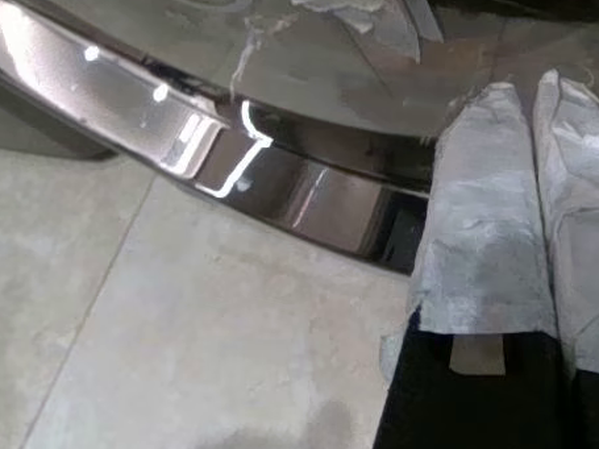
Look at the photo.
- How long would a straight line from the surface at column 19, row 328 to the surface at column 94, row 215 be?
- approx. 13.4 centimeters
- For this image, determine the depth of the surface at column 130, row 304.
- approx. 89.5 centimeters
- What is the depth value of the surface at column 144, row 256?
- approx. 90.7 centimeters
- Range to the surface at column 94, row 215?
- approx. 95.5 centimeters
